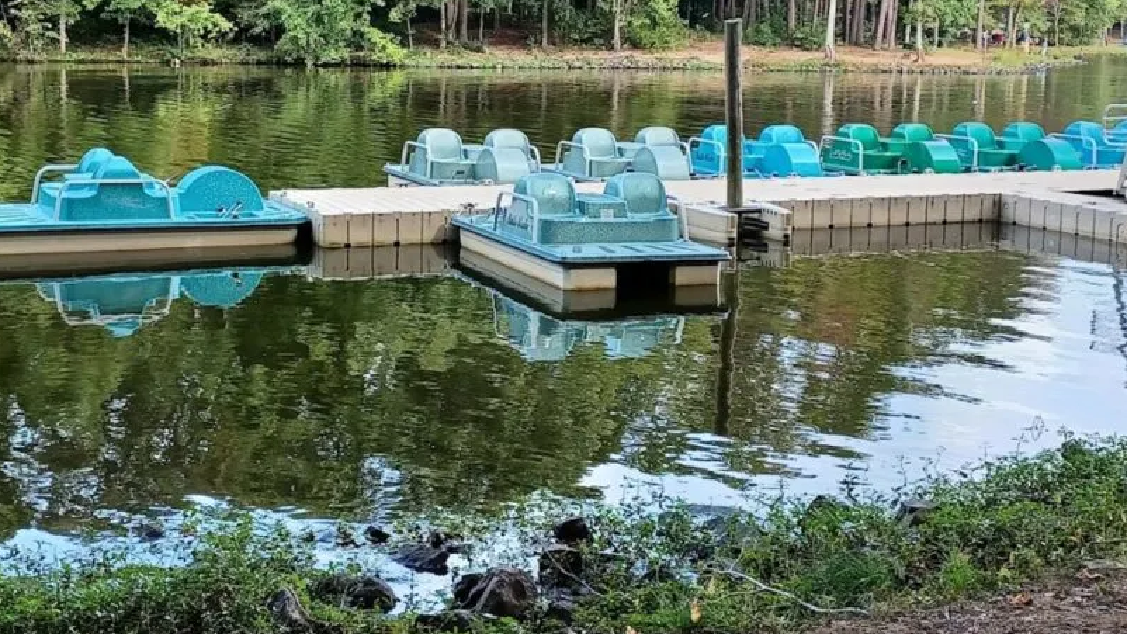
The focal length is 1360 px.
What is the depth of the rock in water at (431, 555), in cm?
650.4
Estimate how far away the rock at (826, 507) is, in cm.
682.4
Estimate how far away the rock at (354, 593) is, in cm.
574.6
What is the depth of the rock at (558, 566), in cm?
604.7
